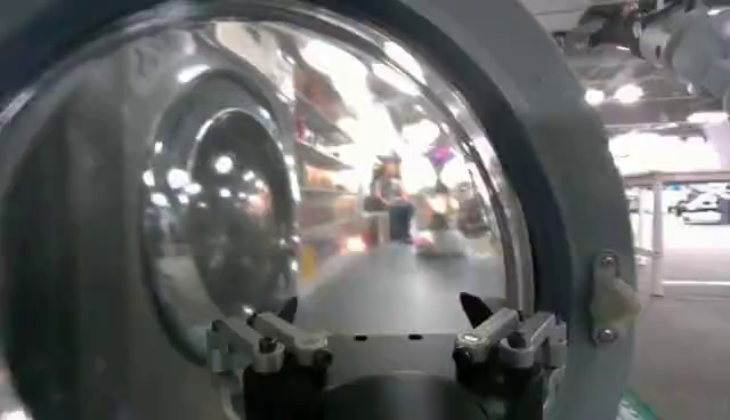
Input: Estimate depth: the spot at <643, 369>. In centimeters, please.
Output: Its depth is about 129.0 cm.
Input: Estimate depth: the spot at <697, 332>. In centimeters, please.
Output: Its depth is about 162.0 cm.
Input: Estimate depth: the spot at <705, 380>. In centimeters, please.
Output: Its depth is about 119.1 cm.
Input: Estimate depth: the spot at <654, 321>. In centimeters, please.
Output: Its depth is about 181.4 cm.
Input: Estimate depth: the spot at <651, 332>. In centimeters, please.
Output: Its depth is about 165.4 cm.
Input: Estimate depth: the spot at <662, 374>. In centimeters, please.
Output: Its depth is about 124.9 cm.
